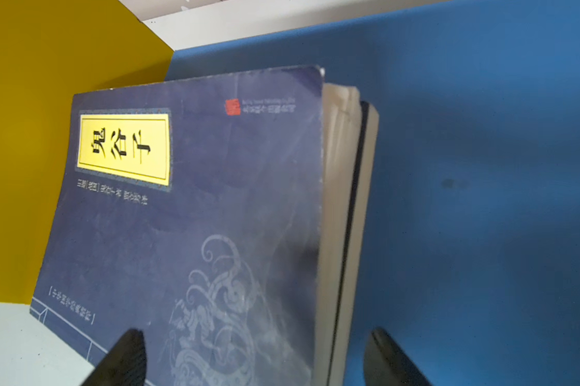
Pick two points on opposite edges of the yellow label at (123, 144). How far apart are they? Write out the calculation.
Actual span ~ 3.1 cm
Edge pixels: (123, 114), (123, 177)
Span in the image = 177 - 114 = 63 px
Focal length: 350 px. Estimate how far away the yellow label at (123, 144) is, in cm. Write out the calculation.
Depth = focal length * actual span / span in the image = 350 * 3.1 / 63 = 17.2 cm
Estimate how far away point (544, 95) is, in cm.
14.2
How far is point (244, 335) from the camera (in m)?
0.124
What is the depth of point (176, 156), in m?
0.153
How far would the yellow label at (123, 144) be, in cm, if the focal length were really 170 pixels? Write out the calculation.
Depth = focal length * actual span / span in the image = 170 * 3.1 / 63 = 8.4 cm
